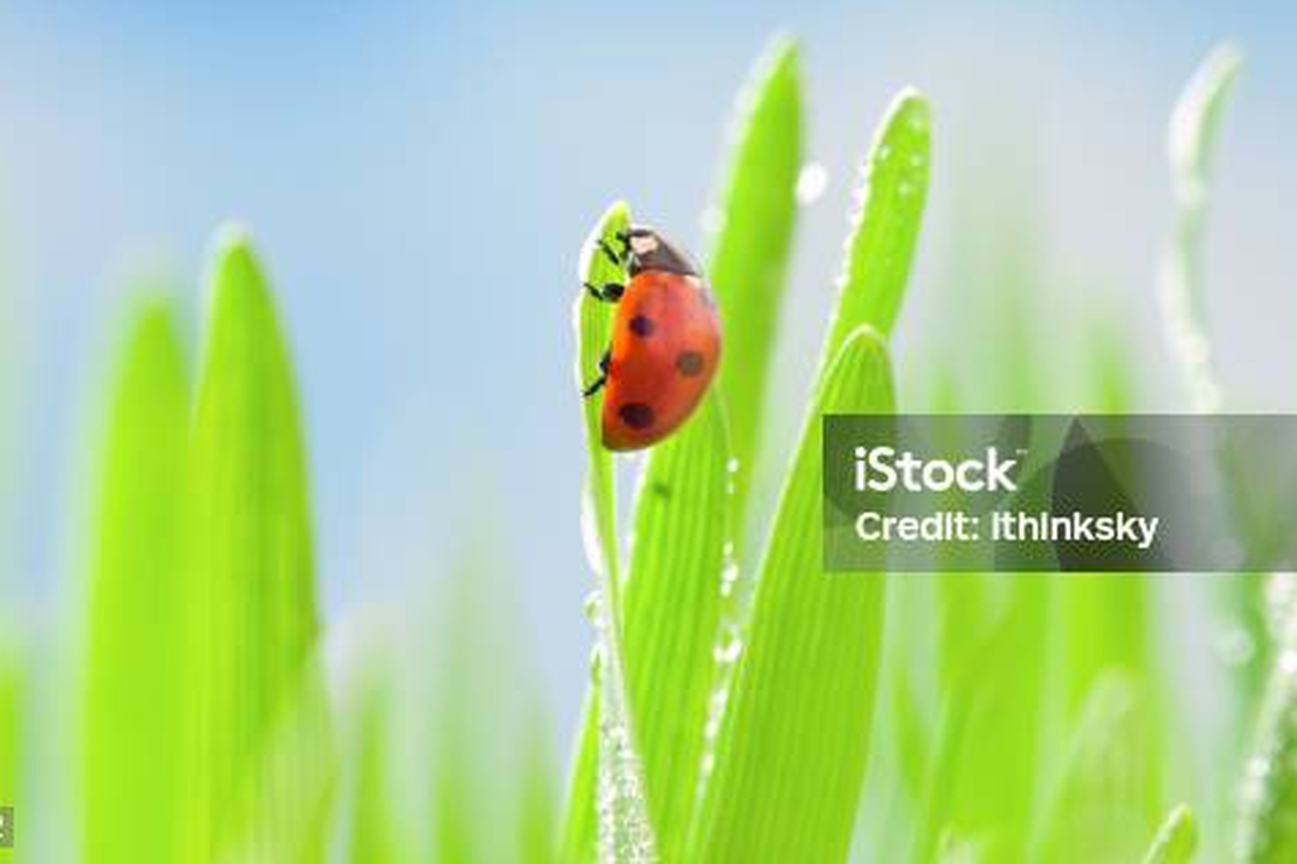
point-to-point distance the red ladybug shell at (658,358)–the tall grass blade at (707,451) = 5 mm
